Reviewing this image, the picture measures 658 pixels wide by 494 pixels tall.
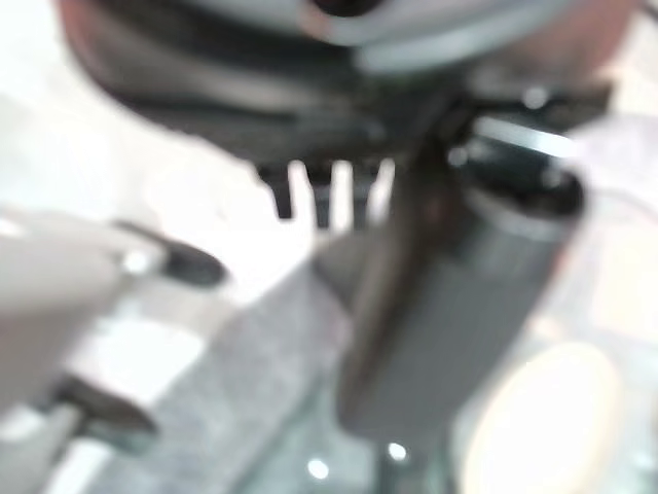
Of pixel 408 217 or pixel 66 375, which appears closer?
pixel 408 217

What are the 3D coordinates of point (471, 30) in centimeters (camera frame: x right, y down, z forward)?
(1.6, -2.8, 3.9)

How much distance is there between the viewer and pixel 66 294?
0.158m

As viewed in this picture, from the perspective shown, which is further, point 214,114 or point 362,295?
point 362,295

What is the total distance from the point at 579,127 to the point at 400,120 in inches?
1.05

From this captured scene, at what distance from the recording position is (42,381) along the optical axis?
0.141m

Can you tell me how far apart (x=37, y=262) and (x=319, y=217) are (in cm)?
14.3

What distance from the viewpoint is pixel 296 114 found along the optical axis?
1.95 inches

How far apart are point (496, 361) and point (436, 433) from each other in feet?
0.153

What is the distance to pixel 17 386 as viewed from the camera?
0.126 metres

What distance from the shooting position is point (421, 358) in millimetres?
74

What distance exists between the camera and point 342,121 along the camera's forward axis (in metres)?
0.051

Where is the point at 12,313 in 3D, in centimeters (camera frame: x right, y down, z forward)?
(-13.4, 2.2, 12.4)

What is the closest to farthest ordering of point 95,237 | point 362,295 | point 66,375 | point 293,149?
point 293,149 → point 362,295 → point 95,237 → point 66,375

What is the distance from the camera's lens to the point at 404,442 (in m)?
0.104

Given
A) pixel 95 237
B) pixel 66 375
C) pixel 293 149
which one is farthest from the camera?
pixel 66 375

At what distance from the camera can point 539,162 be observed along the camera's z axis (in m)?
0.047

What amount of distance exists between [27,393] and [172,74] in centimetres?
16.5

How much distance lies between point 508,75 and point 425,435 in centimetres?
10.1

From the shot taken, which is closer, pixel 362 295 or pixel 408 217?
pixel 408 217

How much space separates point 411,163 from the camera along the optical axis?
6.1cm

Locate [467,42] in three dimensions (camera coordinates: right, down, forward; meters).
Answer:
(0.015, -0.026, 0.038)
